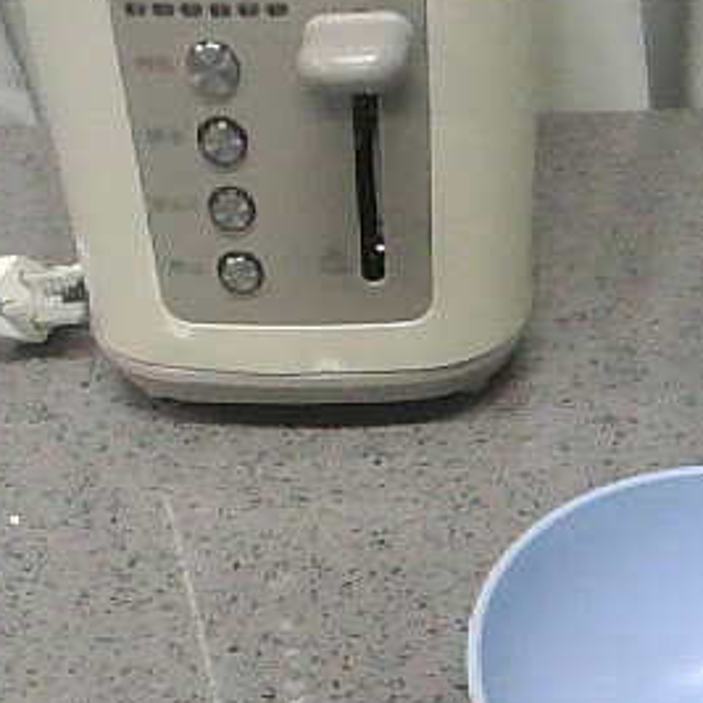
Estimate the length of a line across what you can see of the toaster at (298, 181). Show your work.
Physical size ≈ 13.8 cm
Endpoints: (64, 181), (533, 181)
Size in the image = 533 − 64 = 469 px
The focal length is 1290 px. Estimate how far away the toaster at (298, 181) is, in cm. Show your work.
Depth = focal length × physical size ÷ size in the image = 1290 × 13.8 ÷ 469 = 38.0 cm
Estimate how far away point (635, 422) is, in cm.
43.3
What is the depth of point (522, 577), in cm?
30.4
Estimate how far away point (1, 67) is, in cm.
60.1
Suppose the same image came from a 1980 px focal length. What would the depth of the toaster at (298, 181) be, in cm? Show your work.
Depth = focal length × physical size ÷ size in the image = 1980 × 13.8 ÷ 469 = 58.3 cm
